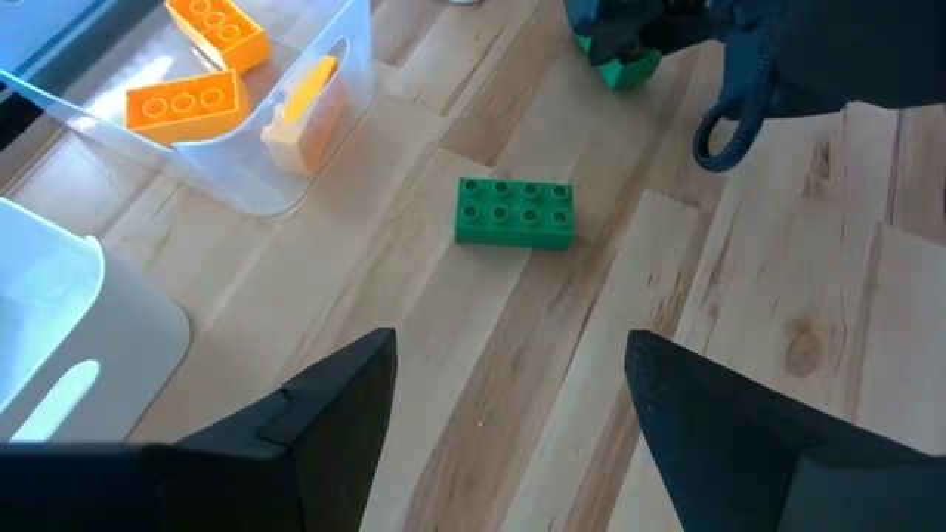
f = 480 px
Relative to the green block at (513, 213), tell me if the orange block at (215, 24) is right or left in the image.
left

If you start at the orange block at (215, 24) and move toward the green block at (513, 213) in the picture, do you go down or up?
down

